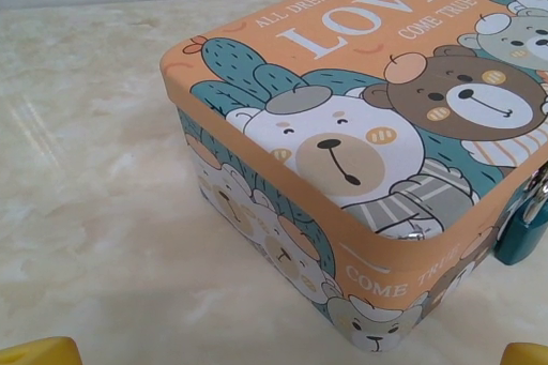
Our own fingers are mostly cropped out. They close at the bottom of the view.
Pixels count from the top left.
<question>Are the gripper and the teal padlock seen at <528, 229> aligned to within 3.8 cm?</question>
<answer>nope</answer>
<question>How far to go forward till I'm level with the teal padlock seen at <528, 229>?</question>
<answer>7.3 cm</answer>
